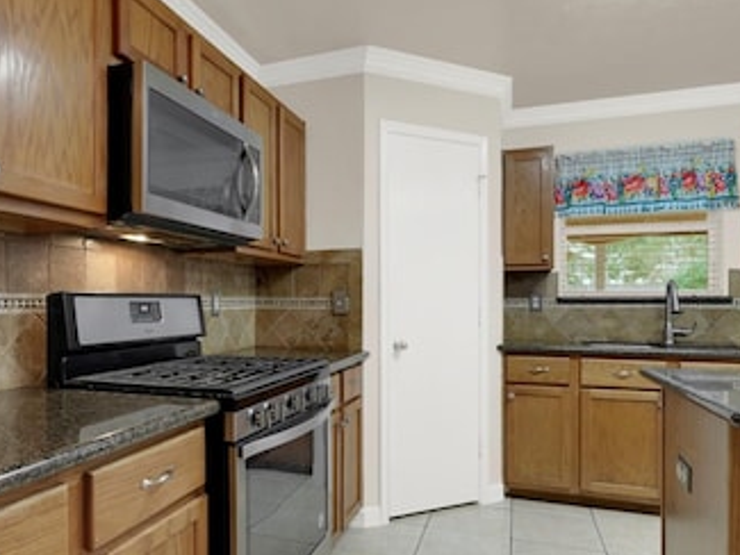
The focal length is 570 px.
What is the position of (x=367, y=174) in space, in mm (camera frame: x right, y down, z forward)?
(-39, -534, 3030)

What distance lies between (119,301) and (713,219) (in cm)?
363

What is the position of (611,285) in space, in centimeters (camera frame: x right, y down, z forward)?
(155, 6, 405)

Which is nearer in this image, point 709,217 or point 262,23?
point 262,23

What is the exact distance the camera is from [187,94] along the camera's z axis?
1732 millimetres

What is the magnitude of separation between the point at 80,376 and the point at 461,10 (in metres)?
2.22

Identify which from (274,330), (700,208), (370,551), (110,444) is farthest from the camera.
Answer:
(700,208)

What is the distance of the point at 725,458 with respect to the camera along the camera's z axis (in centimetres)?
148

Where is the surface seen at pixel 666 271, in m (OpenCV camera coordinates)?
(1.86, -0.03, 3.99)

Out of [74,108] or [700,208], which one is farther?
[700,208]

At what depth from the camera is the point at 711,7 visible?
2.82m

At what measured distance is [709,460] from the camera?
1.62 metres

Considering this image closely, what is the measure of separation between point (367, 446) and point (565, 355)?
128cm

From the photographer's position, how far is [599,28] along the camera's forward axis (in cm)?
296

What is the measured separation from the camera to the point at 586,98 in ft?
13.0

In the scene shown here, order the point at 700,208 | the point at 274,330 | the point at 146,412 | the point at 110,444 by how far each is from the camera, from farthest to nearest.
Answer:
the point at 700,208, the point at 274,330, the point at 146,412, the point at 110,444

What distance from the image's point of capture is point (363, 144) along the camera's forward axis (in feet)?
9.89

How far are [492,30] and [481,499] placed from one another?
2.49 metres

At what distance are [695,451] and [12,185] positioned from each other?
191 centimetres

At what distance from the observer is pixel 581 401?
341 centimetres

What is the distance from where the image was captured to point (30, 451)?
0.90 metres

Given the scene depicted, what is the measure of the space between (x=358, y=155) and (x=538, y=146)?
153 centimetres
